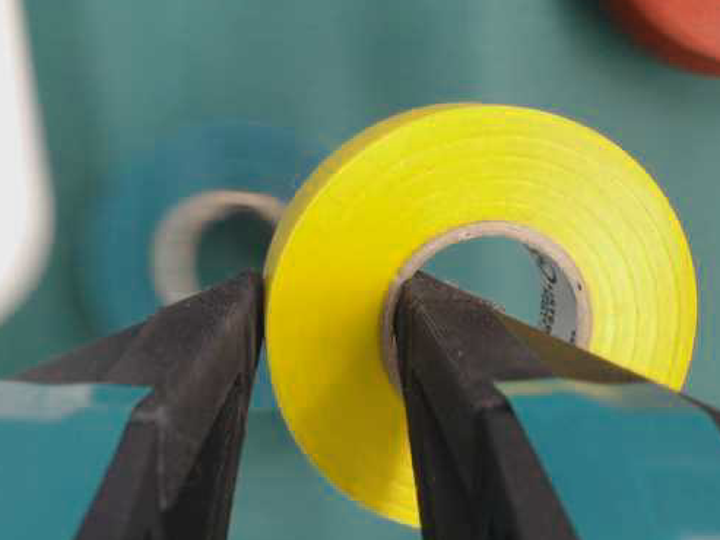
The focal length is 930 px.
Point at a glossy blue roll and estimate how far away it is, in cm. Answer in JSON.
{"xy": [235, 156], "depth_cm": 23.2}
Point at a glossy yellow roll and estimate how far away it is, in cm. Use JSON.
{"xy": [433, 178], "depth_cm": 14.2}
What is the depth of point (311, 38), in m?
0.252
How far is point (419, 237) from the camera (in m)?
0.143
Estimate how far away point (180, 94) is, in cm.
24.9
